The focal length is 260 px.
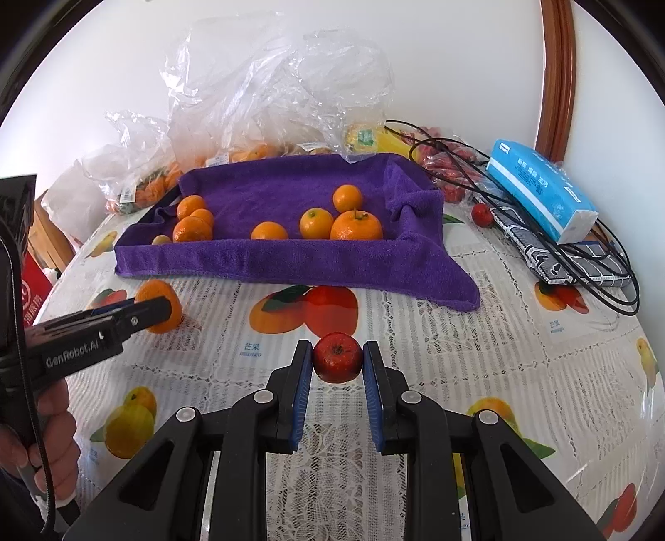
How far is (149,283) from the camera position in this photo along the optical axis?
0.16 metres

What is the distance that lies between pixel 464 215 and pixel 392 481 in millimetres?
280

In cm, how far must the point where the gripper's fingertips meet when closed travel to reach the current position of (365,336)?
4.8

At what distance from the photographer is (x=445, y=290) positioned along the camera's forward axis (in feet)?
0.60

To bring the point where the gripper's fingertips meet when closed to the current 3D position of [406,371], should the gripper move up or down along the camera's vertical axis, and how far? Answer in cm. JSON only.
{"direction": "down", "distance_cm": 2.0}

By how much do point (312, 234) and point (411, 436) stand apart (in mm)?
185

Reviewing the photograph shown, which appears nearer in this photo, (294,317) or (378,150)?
(294,317)

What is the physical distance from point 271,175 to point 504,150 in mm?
333

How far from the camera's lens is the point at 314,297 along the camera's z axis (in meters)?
0.20

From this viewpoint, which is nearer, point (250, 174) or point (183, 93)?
point (183, 93)

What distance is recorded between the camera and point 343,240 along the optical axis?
18.9 cm

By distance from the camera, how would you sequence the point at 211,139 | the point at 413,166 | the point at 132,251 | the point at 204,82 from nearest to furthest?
1. the point at 204,82
2. the point at 132,251
3. the point at 413,166
4. the point at 211,139

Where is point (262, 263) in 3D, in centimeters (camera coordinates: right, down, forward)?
(-6.0, -1.6, 20.0)

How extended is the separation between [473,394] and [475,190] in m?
0.23

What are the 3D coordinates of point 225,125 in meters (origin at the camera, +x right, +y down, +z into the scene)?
(-0.166, -0.235, 0.302)

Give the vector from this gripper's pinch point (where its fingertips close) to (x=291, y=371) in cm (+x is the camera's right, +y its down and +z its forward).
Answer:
(-1.8, -0.4, -3.9)

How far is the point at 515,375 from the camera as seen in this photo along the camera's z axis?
0.455 feet

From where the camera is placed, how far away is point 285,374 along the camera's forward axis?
0.09 m

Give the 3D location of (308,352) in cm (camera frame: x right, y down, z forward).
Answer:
(-1.2, 2.9, 10.5)

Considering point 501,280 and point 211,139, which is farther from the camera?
point 211,139

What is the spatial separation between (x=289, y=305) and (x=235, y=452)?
14.8cm

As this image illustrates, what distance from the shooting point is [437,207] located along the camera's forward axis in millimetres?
218

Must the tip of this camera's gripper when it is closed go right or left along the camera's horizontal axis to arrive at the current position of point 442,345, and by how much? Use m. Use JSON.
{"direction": "right", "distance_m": 0.071}

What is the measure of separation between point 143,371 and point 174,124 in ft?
0.96

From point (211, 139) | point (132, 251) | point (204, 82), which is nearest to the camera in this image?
point (204, 82)

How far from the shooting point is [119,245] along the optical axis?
220 mm

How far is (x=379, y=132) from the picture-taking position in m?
0.34
